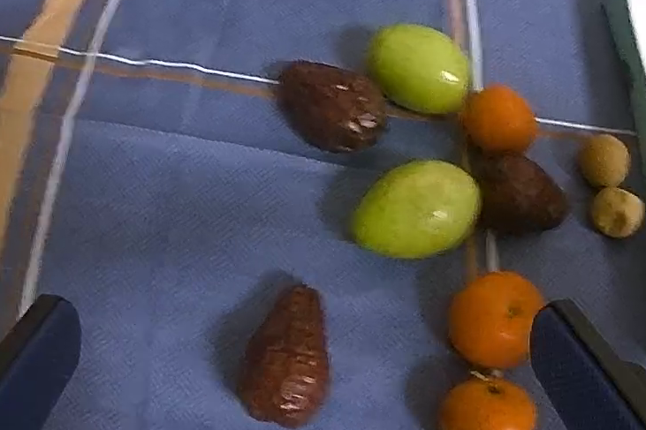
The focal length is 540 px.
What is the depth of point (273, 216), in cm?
23.0
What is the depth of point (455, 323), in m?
0.190
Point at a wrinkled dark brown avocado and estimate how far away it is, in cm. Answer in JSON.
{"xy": [284, 381], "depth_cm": 17.2}
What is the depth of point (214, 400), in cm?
19.1
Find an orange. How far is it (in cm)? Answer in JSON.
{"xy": [495, 310], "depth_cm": 18.4}
